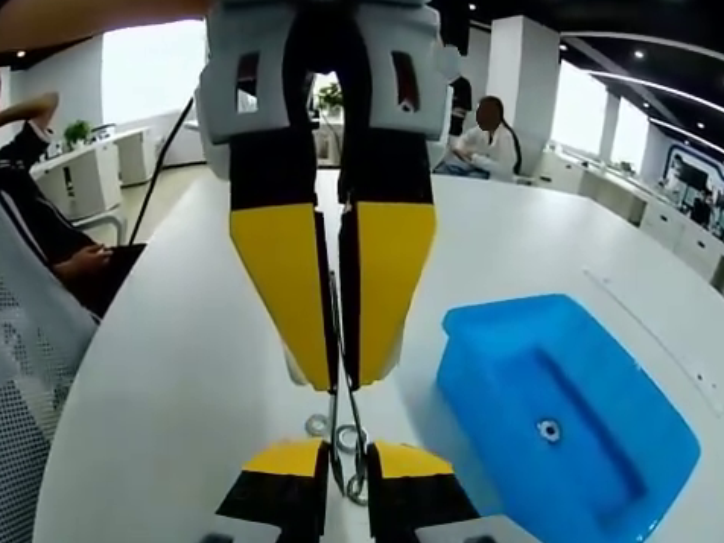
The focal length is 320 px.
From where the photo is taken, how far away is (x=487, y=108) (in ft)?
5.874

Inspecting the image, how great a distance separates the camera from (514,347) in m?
0.219

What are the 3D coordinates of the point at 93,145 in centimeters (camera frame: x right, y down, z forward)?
(-269.2, -137.2, 223.2)

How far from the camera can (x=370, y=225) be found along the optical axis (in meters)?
0.078

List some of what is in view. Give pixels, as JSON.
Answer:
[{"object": "tweezers", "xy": [335, 428]}]

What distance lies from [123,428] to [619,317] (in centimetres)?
48.1

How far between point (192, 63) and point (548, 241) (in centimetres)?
462.8

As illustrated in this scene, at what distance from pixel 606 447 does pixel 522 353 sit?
10.3 cm

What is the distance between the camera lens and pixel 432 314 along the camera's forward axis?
10.59 inches

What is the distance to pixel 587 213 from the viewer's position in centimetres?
70.6

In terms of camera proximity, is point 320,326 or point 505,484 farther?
point 505,484

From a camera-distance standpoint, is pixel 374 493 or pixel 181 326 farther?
pixel 181 326

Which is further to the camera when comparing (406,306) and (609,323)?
(609,323)

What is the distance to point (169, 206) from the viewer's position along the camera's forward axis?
2.594 metres

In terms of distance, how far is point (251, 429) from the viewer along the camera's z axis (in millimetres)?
159

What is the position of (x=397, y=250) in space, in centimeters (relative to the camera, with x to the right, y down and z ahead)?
(0.9, -0.5, 7.9)

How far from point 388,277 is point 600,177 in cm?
331.2

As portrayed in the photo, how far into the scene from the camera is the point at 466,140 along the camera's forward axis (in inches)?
80.31
